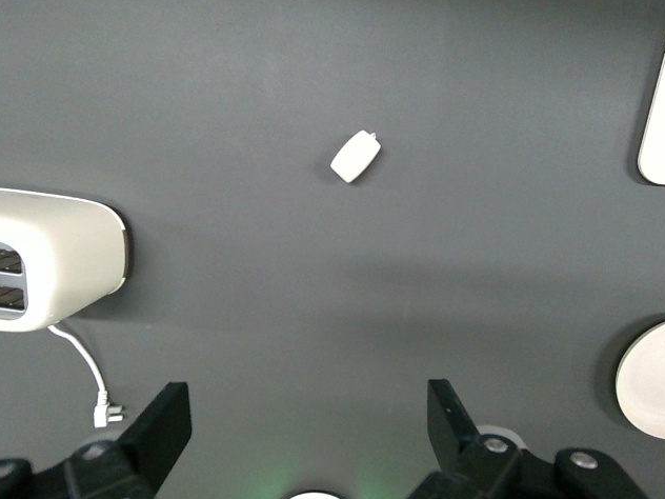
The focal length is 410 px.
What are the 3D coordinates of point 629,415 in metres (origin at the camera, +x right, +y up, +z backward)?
(0.429, -0.239, -0.578)

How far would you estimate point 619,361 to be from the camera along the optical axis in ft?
1.931

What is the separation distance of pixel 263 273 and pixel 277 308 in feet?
0.187

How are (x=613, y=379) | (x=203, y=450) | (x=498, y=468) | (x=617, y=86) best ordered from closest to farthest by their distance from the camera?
(x=498, y=468) < (x=617, y=86) < (x=613, y=379) < (x=203, y=450)

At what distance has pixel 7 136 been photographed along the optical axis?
1.817 ft

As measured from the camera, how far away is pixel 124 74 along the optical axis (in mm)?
528

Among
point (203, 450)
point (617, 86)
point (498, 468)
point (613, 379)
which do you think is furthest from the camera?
point (203, 450)

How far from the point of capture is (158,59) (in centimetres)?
52.1

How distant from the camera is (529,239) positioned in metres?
0.552

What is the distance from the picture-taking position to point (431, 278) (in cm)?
57.2

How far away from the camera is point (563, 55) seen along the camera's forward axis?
0.496m

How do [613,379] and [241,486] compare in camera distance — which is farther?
[241,486]

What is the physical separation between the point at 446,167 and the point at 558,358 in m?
0.328

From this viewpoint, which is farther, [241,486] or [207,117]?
[241,486]

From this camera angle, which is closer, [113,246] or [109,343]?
[113,246]

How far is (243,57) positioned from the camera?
51.6 centimetres

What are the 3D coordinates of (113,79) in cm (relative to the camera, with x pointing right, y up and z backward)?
(-28.5, 22.1, -53.0)

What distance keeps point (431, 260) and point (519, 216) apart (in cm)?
13.0

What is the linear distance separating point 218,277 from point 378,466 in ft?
1.297

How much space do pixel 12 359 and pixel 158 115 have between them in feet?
1.486

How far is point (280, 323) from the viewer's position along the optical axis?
599mm

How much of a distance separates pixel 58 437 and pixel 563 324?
0.813 m

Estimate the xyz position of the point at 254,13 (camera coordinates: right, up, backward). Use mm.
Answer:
(-97, 292, -504)
